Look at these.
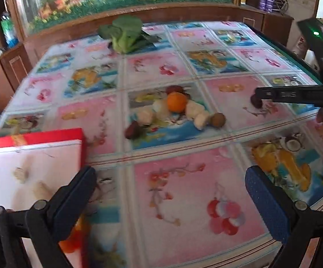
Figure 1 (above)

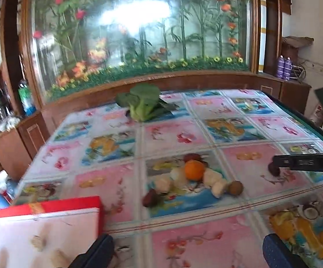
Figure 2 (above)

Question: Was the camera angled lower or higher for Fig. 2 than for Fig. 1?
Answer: higher

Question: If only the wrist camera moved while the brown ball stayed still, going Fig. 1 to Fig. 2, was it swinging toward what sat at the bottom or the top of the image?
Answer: the top

